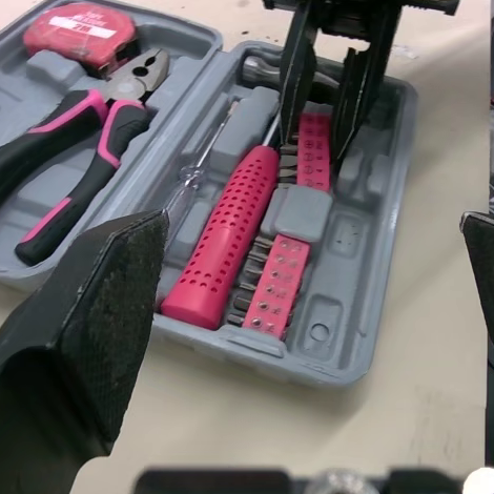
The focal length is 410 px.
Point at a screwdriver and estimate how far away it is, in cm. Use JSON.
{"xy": [196, 301], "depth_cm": 15.7}
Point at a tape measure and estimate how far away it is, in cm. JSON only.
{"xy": [96, 36], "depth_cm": 23.3}
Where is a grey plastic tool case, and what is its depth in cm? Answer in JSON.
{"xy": [8, 90], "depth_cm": 22.4}
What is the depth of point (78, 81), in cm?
22.5
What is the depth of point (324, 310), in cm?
18.5
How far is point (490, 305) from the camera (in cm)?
8.6
